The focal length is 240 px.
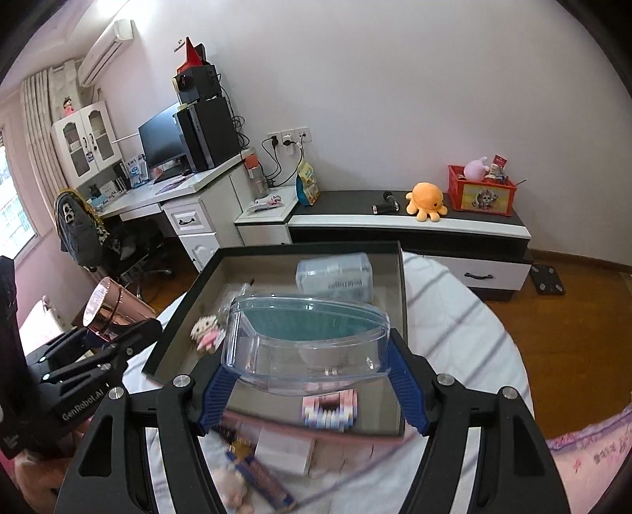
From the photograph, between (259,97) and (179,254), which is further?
(179,254)

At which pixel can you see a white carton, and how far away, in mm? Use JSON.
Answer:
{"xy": [284, 449], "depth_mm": 175}

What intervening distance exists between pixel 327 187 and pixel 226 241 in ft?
2.112

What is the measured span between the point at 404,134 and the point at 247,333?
1270mm

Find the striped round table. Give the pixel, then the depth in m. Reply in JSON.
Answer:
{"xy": [465, 328], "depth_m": 0.242}

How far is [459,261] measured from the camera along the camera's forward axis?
0.963m

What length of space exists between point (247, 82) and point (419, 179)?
1095mm

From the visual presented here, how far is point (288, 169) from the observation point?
1.332m

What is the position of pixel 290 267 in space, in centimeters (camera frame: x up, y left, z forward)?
(0.5, 3.1, 36.4)

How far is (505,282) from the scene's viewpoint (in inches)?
36.61

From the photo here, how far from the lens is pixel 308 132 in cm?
115.9

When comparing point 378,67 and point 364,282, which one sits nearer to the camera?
point 364,282

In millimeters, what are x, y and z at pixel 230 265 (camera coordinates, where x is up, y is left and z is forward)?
(10, 134, 388)

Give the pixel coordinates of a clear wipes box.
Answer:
(335, 277)

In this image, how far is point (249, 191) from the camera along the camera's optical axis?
132.5 centimetres

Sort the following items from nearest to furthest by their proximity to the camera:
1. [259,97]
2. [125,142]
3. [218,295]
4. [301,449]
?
[301,449]
[218,295]
[259,97]
[125,142]

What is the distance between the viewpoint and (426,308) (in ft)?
0.917

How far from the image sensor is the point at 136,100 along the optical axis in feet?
3.878

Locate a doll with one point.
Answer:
(233,492)

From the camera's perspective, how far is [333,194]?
130.6cm

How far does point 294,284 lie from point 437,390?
30.0 cm

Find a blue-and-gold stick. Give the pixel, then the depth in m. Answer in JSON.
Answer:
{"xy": [256, 474], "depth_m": 0.150}

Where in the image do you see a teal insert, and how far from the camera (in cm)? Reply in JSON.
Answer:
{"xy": [307, 342], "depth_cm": 8.6}
